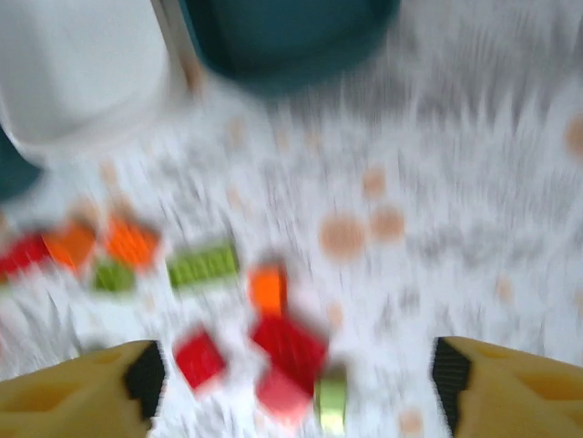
Operator: Give me the direct distance from the spot at pixel (x=286, y=348) to the green brick at (x=202, y=265). I need it in millimeters. Reply in plain English.
Robot: The real-world distance between the spot at pixel (x=286, y=348) and the green brick at (x=202, y=265) is approximately 109 millimeters.
Operator: I want to know how far the green brick at (x=202, y=265) is from the camera. I need it in millimeters. Reply in plain English.
Robot: The green brick at (x=202, y=265) appears at a camera distance of 332 millimeters.
Operator: Could you estimate how far the spot at pixel (x=214, y=175) is from the camera? I need it in millimeters. Reply in plain English.
Robot: Measured from the camera, the spot at pixel (x=214, y=175) is 336 millimeters away.
Operator: Depth reading at the spot at pixel (x=214, y=333)? I need it in millimeters. Reply in plain English.
Robot: Relative to the camera, the spot at pixel (x=214, y=333) sits at a depth of 325 millimeters.
Operator: In this picture, how far from the camera is the spot at pixel (x=549, y=324)? I need it in millimeters. Reply in plain English.
Robot: The camera depth at the spot at pixel (x=549, y=324) is 278 millimeters.
Operator: How far does the camera sit from the spot at pixel (x=286, y=348)? I need it in millimeters. Reply in plain English.
Robot: In camera coordinates, the spot at pixel (x=286, y=348) has a depth of 290 millimeters.
